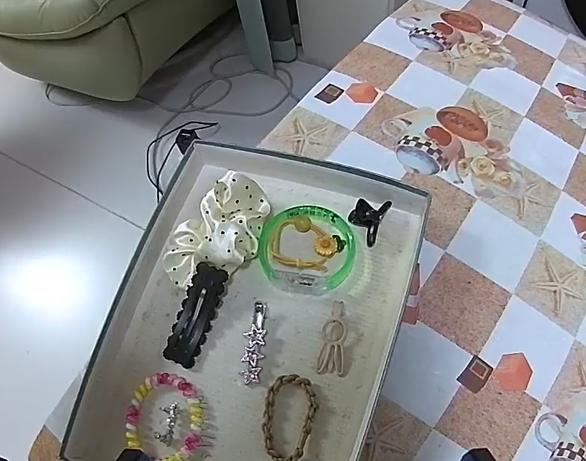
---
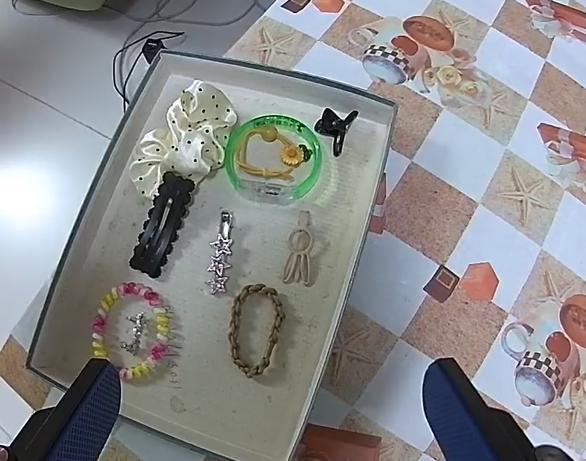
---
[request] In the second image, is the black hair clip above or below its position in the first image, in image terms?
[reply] above
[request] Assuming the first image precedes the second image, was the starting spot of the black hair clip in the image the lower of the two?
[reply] yes
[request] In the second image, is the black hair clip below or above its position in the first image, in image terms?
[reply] above
